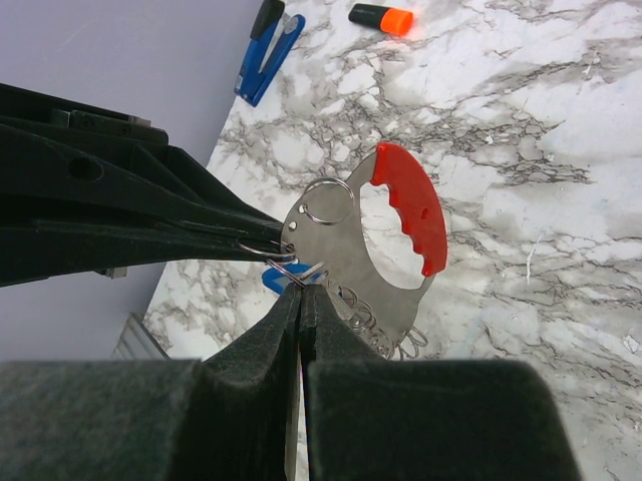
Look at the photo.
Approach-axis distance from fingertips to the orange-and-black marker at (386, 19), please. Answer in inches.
15.9 in
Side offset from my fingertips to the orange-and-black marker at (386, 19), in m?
right 0.087 m
